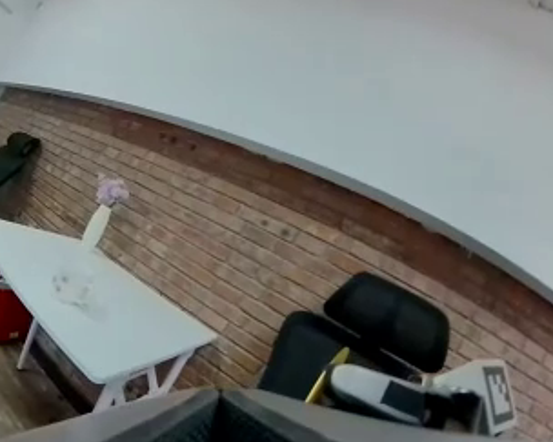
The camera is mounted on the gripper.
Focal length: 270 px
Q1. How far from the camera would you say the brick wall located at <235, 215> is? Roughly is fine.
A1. Roughly 43 inches from the viewpoint.

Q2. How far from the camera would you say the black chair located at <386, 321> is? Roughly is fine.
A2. Roughly 29 inches from the viewpoint.

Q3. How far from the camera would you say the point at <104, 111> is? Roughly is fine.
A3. Roughly 55 inches from the viewpoint.

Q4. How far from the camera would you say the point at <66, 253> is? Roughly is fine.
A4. Roughly 33 inches from the viewpoint.

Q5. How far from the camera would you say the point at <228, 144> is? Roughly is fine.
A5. Roughly 46 inches from the viewpoint.

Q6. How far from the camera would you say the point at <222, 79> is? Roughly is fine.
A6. Roughly 43 inches from the viewpoint.

